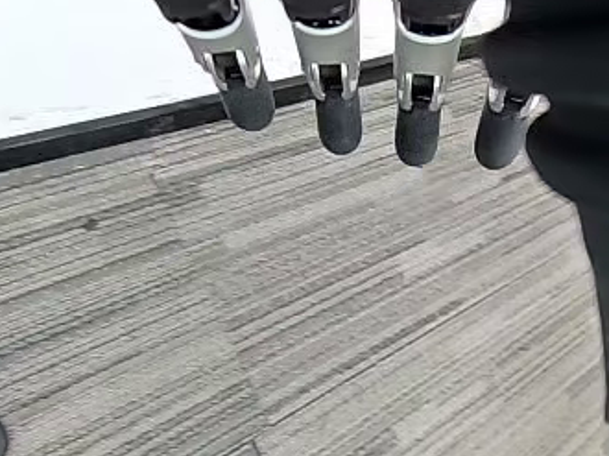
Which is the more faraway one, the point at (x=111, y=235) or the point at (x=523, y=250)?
The point at (x=523, y=250)

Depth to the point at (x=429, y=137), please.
Approx. 187 millimeters

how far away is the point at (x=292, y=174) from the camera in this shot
Approx. 717 millimeters

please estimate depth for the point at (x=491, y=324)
Approx. 806 millimeters

